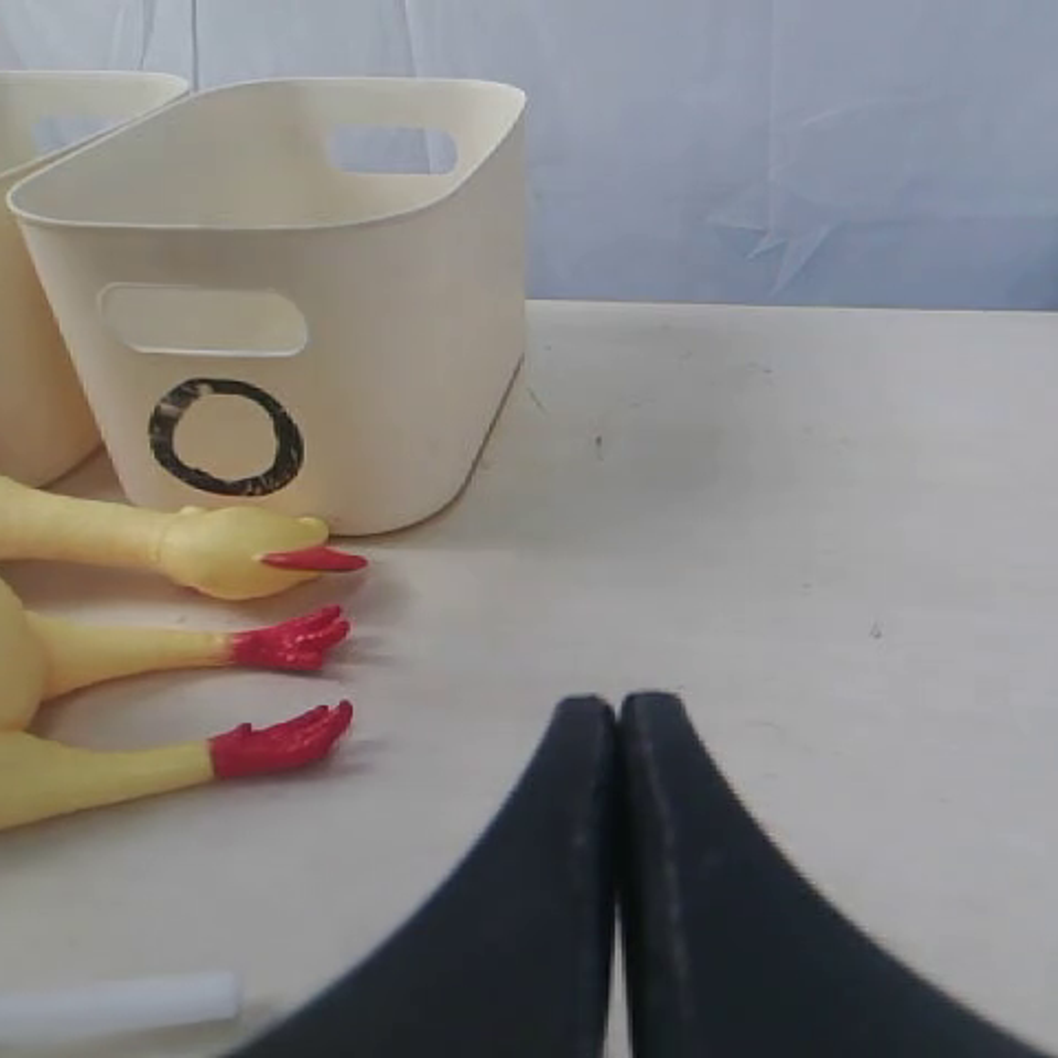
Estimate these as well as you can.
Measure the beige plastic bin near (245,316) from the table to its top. Its top is 14.6cm up.
